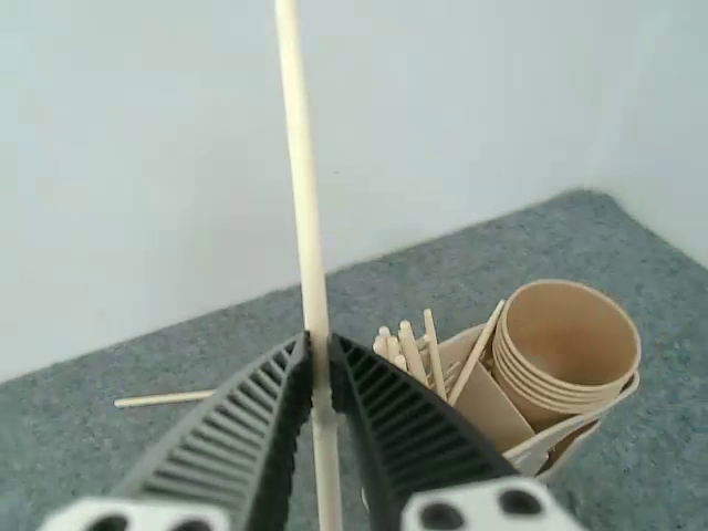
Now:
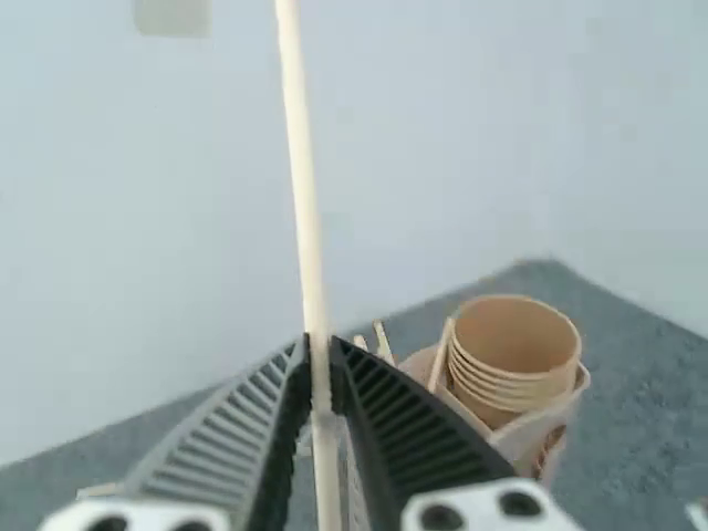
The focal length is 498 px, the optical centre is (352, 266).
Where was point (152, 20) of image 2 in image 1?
out of view
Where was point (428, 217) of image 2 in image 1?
[482, 143]
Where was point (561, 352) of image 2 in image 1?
[614, 354]
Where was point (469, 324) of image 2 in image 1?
[521, 312]
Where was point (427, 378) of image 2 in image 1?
[465, 357]
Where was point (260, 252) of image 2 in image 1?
hidden
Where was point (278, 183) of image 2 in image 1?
[323, 102]
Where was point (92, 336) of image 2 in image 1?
[123, 254]
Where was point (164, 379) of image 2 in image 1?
[194, 295]
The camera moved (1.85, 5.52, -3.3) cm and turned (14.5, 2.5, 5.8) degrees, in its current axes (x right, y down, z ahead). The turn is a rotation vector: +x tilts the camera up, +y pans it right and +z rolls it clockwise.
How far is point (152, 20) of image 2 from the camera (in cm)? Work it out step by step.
In image 1: out of view, so can't triangulate
Depth ≈ 37.0 cm
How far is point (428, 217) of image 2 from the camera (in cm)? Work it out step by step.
In image 1: (482, 143)
Lens distortion: small
With the camera's turn undone = (482, 143) rotated by (-14.5, -2.5, -5.8) degrees = (449, 261)
Shift in y = 261 - 217 = 44 px
Pixels from centre = 261 - 266 = -5 px
Depth = (focal length · move down - pixels from centre · move ahead) / shift = (498 · 5.52 - (-5) · (-3.3)) / 44 = (2748.96 - 16.5) / 44 = 2732.46 / 44 = 62.1 cm
